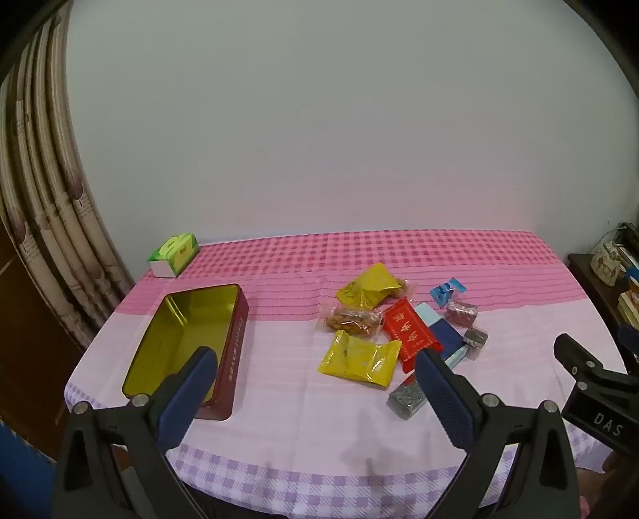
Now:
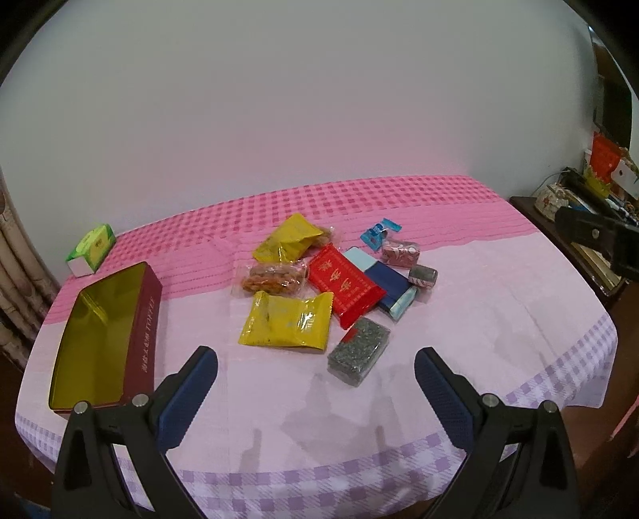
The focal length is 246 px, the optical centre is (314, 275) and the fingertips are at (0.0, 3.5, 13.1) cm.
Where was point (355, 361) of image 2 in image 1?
[410, 400]
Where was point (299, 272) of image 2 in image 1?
[376, 319]
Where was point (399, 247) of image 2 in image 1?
[461, 308]
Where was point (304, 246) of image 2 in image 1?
[382, 295]
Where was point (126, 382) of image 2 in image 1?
[217, 388]
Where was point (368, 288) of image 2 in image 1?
[430, 342]
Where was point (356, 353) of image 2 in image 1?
[412, 394]
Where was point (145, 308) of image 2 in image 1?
[236, 326]
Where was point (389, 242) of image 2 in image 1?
[454, 303]
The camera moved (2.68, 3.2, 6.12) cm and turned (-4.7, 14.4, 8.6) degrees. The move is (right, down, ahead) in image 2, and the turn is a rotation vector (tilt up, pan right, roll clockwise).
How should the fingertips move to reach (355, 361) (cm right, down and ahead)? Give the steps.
In image 1: (410, 400)
Lens distortion: too large to triangulate
Depth by eye ~ 21.5 cm
Right of the camera ~ 3.8 cm
Down from the camera ~ 7.9 cm
From the fingertips = (right, down, depth) - fingertips = (3.8, 7.9, 21.5) - (0.0, 3.5, 13.1) = (3.8, 4.4, 8.4) cm
Between the fingers? no
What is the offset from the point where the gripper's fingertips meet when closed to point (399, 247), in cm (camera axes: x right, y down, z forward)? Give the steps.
In image 1: (461, 308)
Lens distortion: too large to triangulate
Depth by eye ~ 31.2 cm
Right of the camera ~ 11.3 cm
Down from the camera ~ -3.8 cm
From the fingertips = (right, down, depth) - fingertips = (11.3, -3.8, 31.2) - (0.0, 3.5, 13.1) = (11.3, -7.3, 18.1) cm
Between the fingers? no
